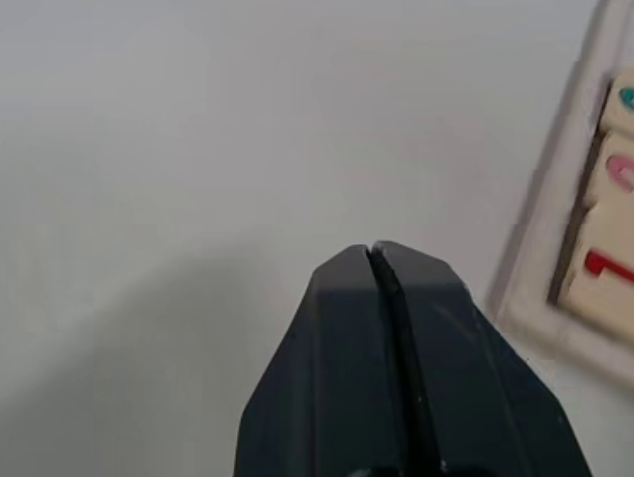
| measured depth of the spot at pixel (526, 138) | 7.5 inches. |
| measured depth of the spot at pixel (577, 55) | 8.8 inches. |
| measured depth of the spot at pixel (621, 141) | 7.5 inches. |
